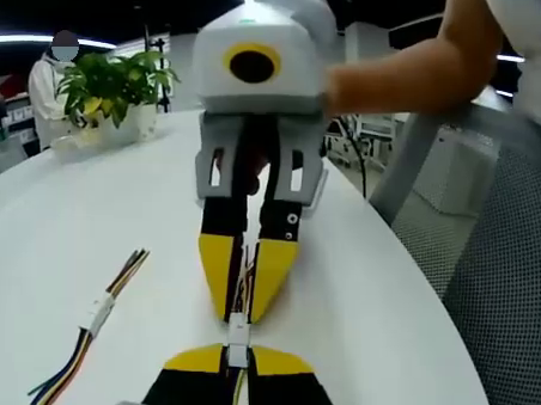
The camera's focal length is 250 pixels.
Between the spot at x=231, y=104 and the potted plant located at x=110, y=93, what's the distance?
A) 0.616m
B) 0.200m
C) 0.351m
A
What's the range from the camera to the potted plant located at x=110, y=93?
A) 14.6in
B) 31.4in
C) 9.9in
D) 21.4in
D
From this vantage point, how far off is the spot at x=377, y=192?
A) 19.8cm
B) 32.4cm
B
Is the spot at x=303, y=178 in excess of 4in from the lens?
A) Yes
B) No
A
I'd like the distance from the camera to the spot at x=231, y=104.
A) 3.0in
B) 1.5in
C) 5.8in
C
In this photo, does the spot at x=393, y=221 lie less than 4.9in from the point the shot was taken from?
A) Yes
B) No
B
